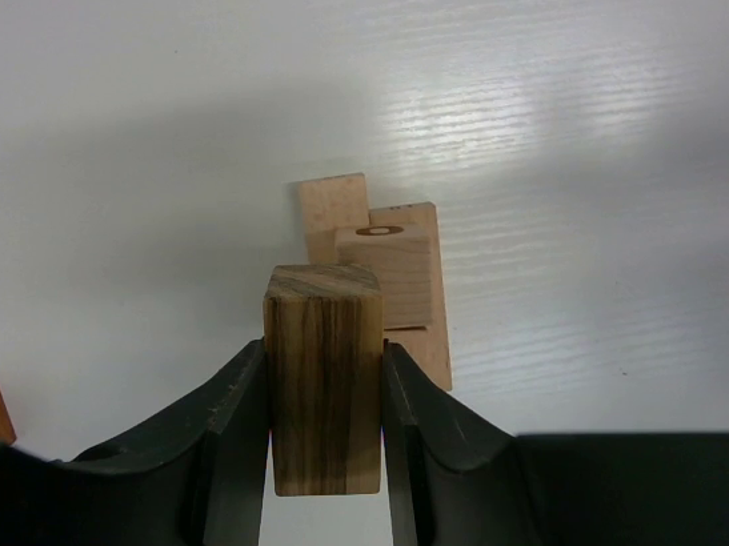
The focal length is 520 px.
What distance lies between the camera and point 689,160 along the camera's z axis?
0.664 ft

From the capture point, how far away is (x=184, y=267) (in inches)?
8.17

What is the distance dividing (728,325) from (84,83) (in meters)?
0.272

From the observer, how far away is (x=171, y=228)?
0.669 ft

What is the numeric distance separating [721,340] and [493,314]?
98 mm

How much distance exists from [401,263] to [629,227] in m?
0.103

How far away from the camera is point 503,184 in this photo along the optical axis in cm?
20.3

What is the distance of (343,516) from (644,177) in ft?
0.631

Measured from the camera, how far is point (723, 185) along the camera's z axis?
0.673 ft

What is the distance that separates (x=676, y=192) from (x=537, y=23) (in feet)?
0.276

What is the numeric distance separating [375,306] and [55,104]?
152 mm

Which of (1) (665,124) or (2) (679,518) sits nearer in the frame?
(2) (679,518)

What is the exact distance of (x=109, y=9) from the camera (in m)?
0.185

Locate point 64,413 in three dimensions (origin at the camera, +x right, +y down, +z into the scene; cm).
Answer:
(-13.1, 6.1, 22.1)

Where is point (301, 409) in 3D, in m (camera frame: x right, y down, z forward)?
(-0.016, 0.035, 0.133)

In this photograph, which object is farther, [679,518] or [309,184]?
[309,184]

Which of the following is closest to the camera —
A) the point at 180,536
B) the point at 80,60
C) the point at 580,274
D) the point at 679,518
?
the point at 679,518

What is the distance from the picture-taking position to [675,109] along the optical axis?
0.198 metres

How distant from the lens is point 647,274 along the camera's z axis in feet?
0.698

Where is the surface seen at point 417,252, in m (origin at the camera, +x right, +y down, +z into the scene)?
(0.017, -0.006, 0.165)

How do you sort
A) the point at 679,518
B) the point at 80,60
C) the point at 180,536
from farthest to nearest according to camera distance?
1. the point at 80,60
2. the point at 180,536
3. the point at 679,518

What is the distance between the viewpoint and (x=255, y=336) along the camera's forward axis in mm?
215
